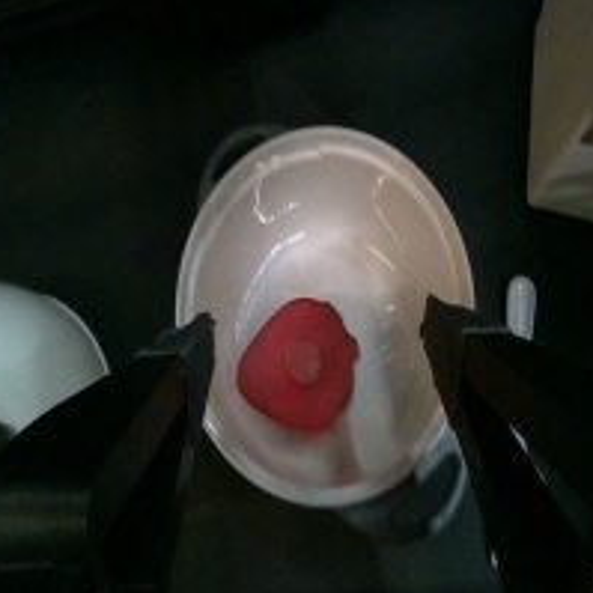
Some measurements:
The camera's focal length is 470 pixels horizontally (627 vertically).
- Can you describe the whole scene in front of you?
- A glossy white container with dark handles sits on a dark surface, with a red, rounded object inside it. Part of another pale, rounded item is at the left, and a tan item is in the upper right corner. Your dark gripper fingers reach in from the lower left and right.
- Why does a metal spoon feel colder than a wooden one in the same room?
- Metal conducts heat away from your hand faster than wood does.
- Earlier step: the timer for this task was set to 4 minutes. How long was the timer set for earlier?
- 4 minutes.
- Which has the larger distance to the camera, the spot at pixel [427, 222] or the spot at pixel [576, 344]?
- The spot at pixel [576, 344]
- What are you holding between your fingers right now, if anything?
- Nothing clearly held.
- Range to the spot at pixel [260, 537]?
- 0.216 m
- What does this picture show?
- It shows a view from above of a round white pot or bowl with a red object inside, framed by two dark gripper fingers.
- So how far away from us is the white bowl at [332, 207] in this picture?
- 0.226 m
